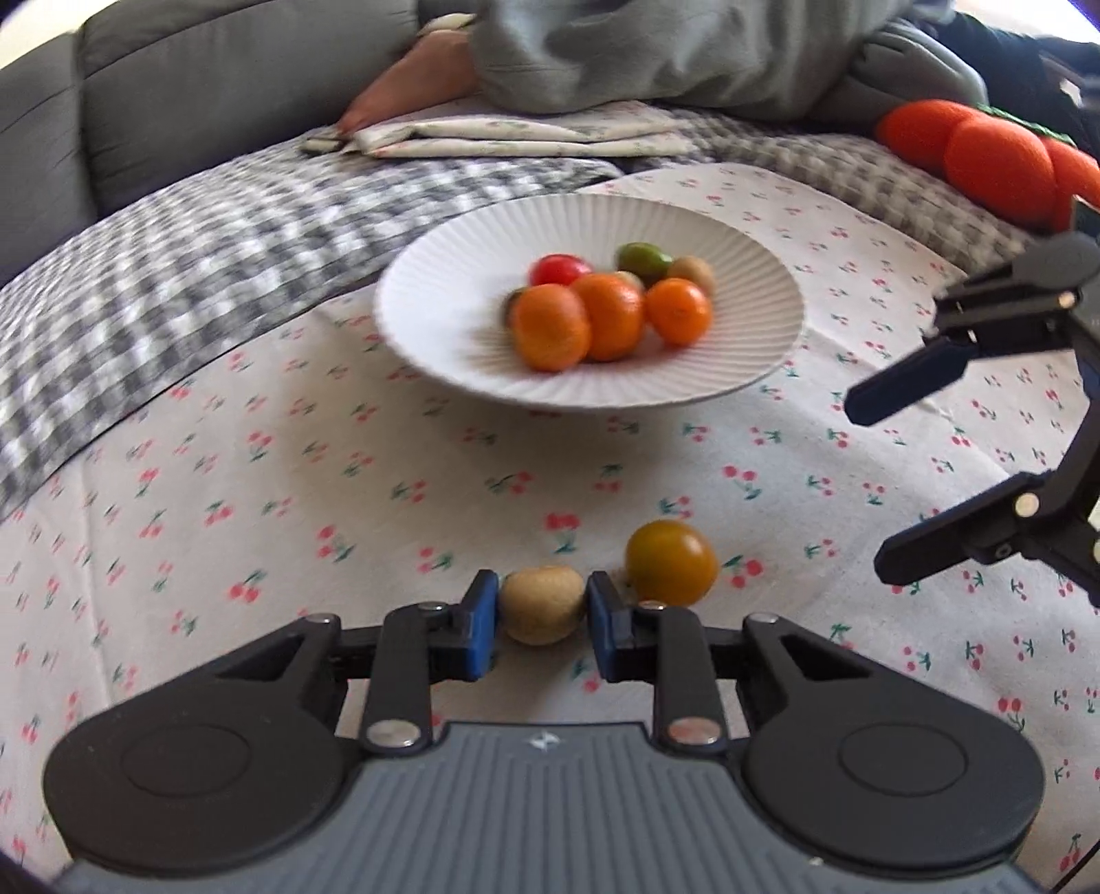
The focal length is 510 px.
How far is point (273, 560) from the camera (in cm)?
18.6
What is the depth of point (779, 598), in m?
0.17
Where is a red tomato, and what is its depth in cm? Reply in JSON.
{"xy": [555, 268], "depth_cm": 25.7}
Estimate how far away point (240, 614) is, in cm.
17.0
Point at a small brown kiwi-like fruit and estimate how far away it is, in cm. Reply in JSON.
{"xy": [685, 268], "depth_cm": 24.5}
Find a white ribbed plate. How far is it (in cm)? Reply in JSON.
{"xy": [437, 305], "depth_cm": 25.1}
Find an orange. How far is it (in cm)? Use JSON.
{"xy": [612, 302], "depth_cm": 22.5}
